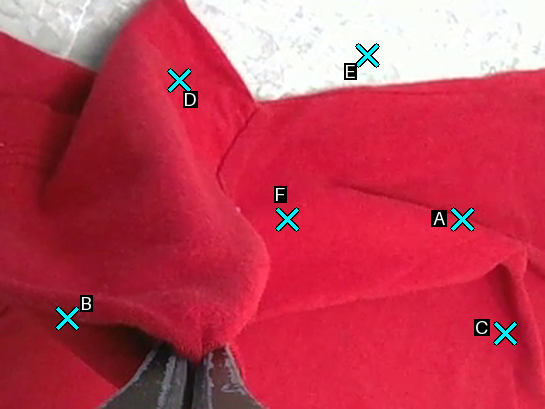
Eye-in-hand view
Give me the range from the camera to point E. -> Approximately 0.372 m
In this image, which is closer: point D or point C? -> Point D
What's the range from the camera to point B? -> Approximately 0.158 m
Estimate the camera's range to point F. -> Approximately 0.336 m
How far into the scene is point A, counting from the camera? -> Approximately 0.435 m
